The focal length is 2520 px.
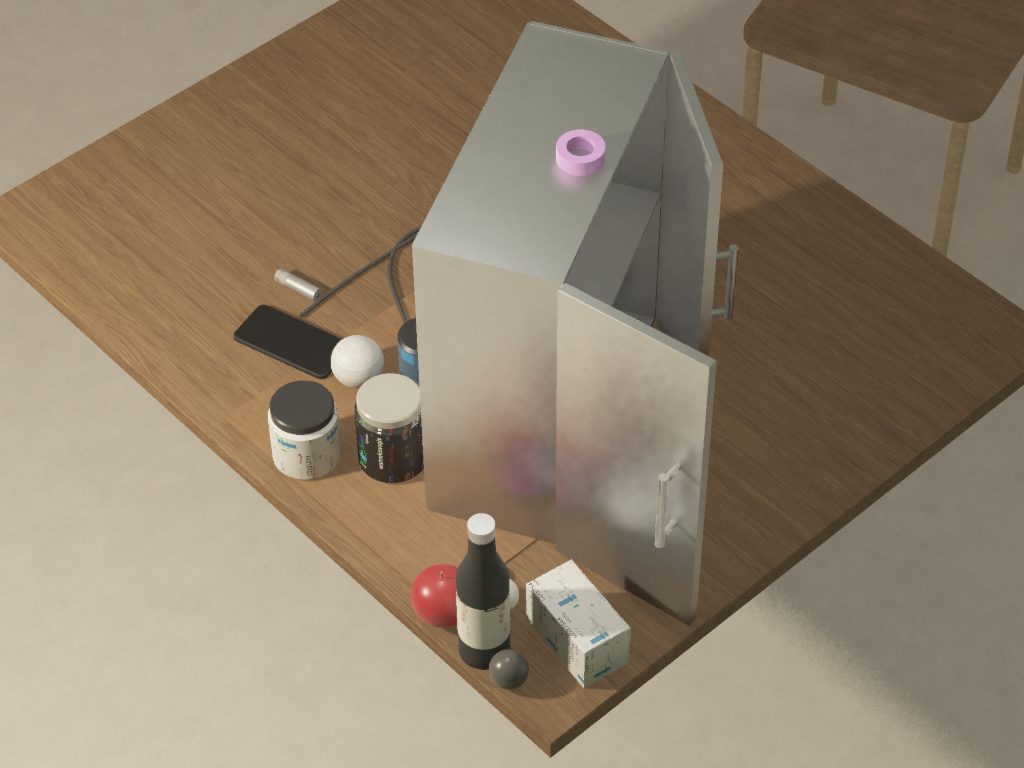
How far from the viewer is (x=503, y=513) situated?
299.5cm

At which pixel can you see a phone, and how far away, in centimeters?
(288,340), 321.5 centimeters

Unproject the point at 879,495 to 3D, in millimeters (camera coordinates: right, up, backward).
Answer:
(449, -136, -3077)

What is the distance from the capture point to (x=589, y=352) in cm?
269.6

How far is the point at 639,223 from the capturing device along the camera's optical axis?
3039mm

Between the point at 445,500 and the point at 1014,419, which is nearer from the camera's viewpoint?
the point at 445,500

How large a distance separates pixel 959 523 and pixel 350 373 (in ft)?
4.646

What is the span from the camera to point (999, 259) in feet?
14.962

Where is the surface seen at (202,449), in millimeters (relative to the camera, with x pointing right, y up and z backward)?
(-525, -111, -4278)

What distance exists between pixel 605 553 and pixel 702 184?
1.457ft

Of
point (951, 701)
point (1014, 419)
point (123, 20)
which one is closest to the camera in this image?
point (951, 701)

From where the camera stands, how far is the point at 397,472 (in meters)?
3.047

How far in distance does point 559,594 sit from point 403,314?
0.536 m

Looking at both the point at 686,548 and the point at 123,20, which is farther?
the point at 123,20

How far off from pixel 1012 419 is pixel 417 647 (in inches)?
43.70

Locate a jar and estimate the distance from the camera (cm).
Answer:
(304, 430), 300.3 cm

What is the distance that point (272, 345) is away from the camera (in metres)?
3.210

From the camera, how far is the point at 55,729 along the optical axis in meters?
3.905

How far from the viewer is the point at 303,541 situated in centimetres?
414.5
